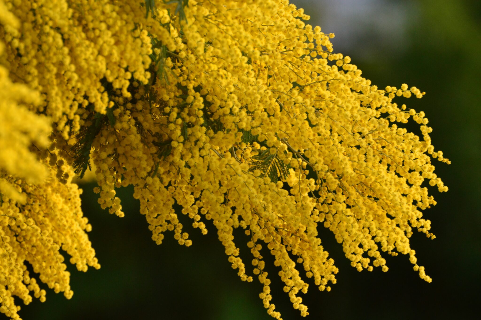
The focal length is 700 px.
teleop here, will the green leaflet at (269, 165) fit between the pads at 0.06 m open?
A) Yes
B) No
A
